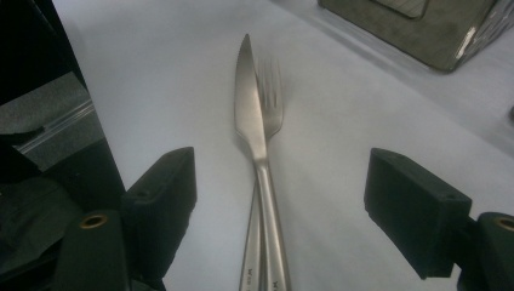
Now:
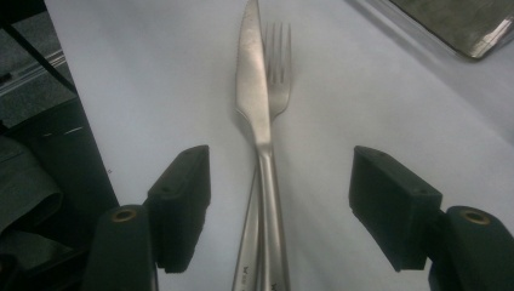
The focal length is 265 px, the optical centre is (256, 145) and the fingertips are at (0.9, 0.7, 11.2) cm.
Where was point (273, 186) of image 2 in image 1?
[271, 195]
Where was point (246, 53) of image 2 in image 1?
[242, 85]
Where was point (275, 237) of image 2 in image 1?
[275, 240]
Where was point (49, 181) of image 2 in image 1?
[79, 210]
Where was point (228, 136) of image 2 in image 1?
[231, 156]
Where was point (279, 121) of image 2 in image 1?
[274, 140]
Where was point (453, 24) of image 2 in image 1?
[423, 44]
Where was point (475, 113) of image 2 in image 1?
[452, 117]
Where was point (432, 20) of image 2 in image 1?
[404, 42]
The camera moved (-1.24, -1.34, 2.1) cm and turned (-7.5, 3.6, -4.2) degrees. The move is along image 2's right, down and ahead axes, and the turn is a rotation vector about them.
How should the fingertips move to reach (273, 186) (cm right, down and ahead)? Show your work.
Same point in image 1: (271, 195)
Lens distortion: small
Corrected for the turn = (271, 195) rotated by (7.5, -3.6, 4.2) degrees = (252, 160)
Parallax in y = 160 - 186 = -26 px
Pixels from centre = 160 - 145 = 15 px
Depth = (focal length * move down - pixels from centre * move ahead) / parallax = (265 * (-1.34) - 15 * 2.1) / (-26) = (-355.1 - 31.5) / (-26) = -386.6 / (-26) = 14.9 cm
Right of the camera = (x - centre x) * depth / focal length = (273 - 256) * 14.9 / 265 = 1.0 cm
Down from the camera = (y - centre y) * depth / focal length = (186 - 145) * 14.9 / 265 = 2.3 cm
From the fingertips = (right, down, depth) - fingertips = (1.0, 2.3, 14.9) - (0.9, 0.7, 11.2) = (0.1, 1.6, 3.7) cm
Is that point where the fingertips would close? no
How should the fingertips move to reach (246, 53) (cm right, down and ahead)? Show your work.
Same point in image 1: (242, 85)
Lens distortion: small
Corrected for the turn = (242, 85) rotated by (7.5, -3.6, 4.2) degrees = (230, 45)
Parallax in x = 230 - 246 = -16 px
Pixels from centre = 230 - 256 = -26 px
Depth = (focal length * move right - pixels from centre * move ahead) / parallax = (265 * (-1.24) - (-26) * 2.1) / (-16) = (-328.6 - (-54.6)) / (-16) = -274 / (-16) = 17.1 cm
Right of the camera = (x - centre x) * depth / focal length = (246 - 256) * 17.1 / 265 = -0.6 cm
Down from the camera = (y - centre y) * depth / focal length = (53 - 145) * 17.1 / 265 = -5.9 cm
From the fingertips = (right, down, depth) - fingertips = (-0.6, -5.9, 17.1) - (0.9, 0.7, 11.2) = (-1.5, -6.6, 5.9) cm
Is that point where the fingertips would close? no
